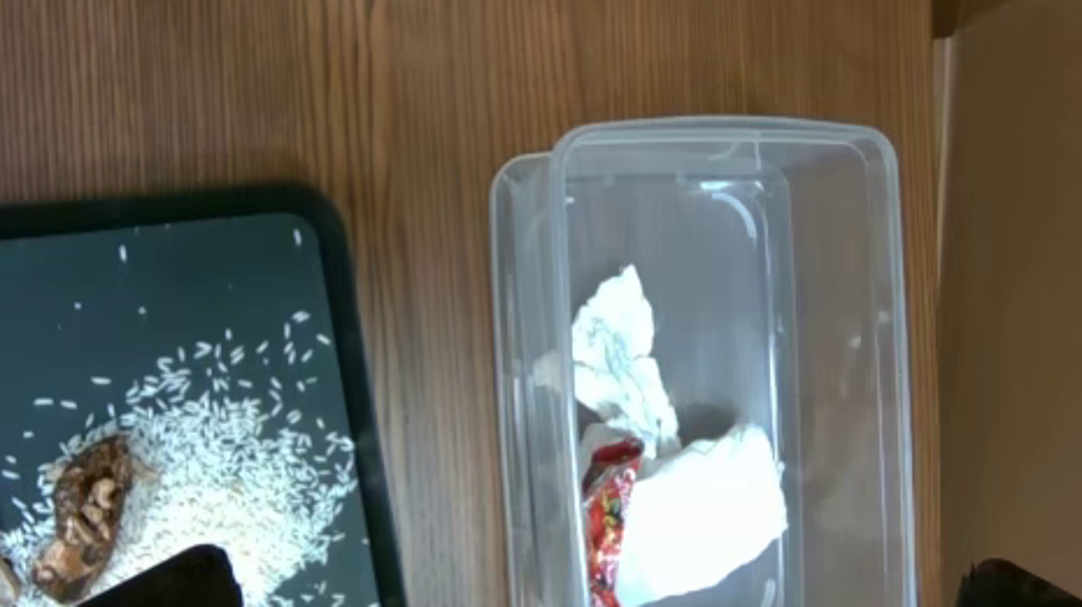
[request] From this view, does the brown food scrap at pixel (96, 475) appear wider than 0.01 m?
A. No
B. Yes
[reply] B
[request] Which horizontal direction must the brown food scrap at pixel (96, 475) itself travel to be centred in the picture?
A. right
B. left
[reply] A
